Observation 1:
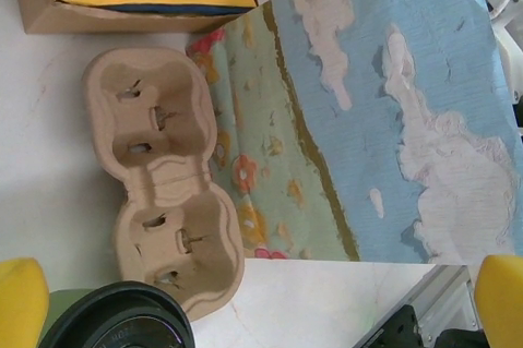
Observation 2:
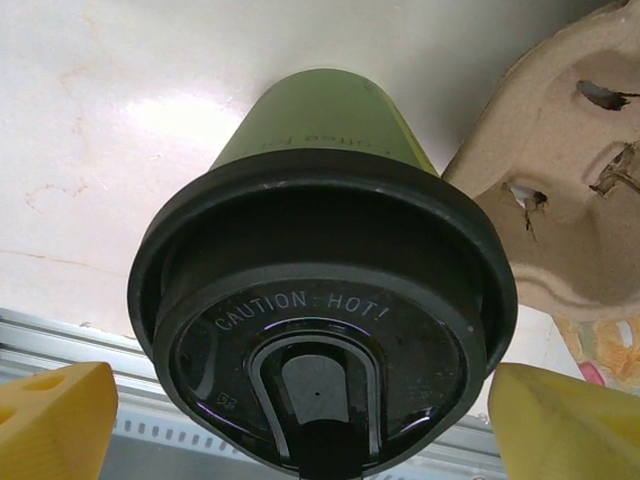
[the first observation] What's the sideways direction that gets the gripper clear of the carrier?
Right.
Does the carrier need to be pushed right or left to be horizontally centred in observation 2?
Left.
